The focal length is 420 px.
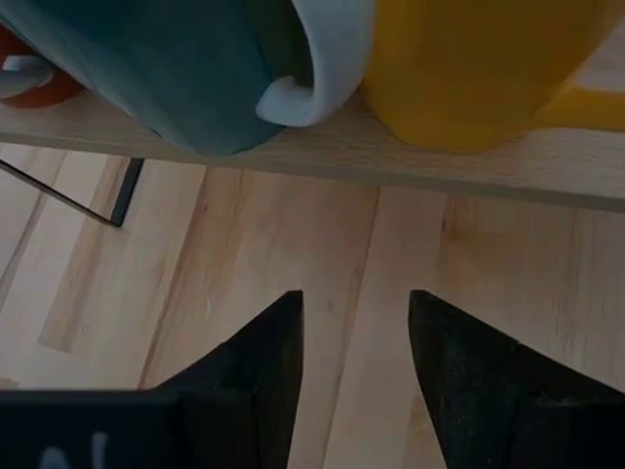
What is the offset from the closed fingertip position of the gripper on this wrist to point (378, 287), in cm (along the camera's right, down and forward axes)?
(3.0, 1.5, 16.7)

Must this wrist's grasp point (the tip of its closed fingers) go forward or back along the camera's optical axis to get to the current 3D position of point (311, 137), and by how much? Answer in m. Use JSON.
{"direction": "forward", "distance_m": 0.044}

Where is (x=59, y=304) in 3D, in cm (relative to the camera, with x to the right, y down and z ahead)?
(-19.1, 5.2, 32.0)

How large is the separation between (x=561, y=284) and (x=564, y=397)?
0.765ft

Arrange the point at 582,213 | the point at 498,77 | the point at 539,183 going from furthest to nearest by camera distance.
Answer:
the point at 582,213
the point at 539,183
the point at 498,77

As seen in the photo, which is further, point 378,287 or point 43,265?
point 43,265

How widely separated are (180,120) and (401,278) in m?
0.19

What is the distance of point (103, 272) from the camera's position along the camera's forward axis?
12.58 inches

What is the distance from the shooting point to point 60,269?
0.33 metres

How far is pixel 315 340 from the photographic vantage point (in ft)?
0.90

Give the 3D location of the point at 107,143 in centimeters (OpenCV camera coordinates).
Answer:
(-8.8, -3.9, 18.2)

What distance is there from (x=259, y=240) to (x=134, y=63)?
0.20 meters

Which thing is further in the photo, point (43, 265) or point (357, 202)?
point (43, 265)

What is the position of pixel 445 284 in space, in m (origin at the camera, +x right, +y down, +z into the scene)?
(0.086, 0.032, 0.269)

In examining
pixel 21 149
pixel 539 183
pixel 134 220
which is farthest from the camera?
pixel 21 149

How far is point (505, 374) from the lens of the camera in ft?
0.20

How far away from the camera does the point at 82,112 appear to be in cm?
18.6

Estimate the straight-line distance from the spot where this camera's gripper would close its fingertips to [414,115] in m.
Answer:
0.06

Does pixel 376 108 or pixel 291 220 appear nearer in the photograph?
pixel 376 108

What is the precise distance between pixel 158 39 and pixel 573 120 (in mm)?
105

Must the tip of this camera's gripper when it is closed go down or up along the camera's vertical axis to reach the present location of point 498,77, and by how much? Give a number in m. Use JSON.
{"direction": "up", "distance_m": 0.055}

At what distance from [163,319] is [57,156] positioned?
176 mm

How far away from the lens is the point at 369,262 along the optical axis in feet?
0.93

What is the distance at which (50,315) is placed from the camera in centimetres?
31.9

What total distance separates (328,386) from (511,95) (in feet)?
0.70

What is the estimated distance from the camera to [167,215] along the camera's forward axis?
322 millimetres

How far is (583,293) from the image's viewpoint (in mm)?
251
